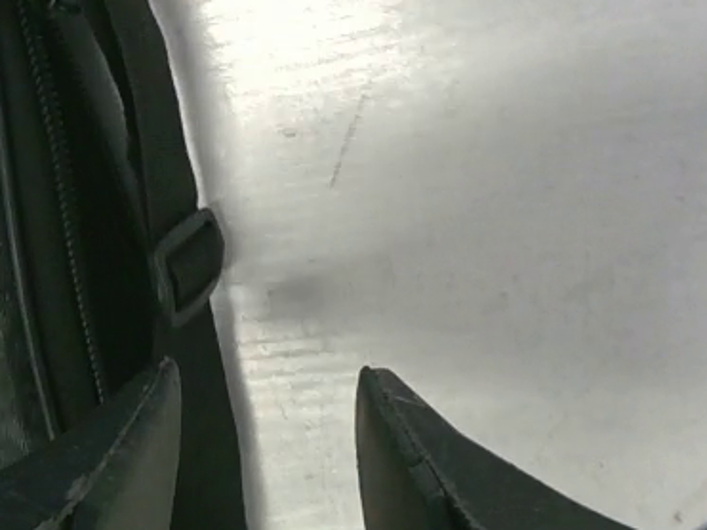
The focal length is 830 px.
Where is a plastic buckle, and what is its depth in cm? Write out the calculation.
Location: (178, 309)
Edges: (164, 238), (210, 292)
Size in pixels = √((210 - 164)² + (292 - 238)²) = 71 px
Actual size ≈ 1.4 cm
Depth = focal length · actual size / size in pixels = 830 · 1.4 / 71 = 16.4 cm
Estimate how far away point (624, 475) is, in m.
0.165
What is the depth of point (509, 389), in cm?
16.4
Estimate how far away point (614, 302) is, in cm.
15.4
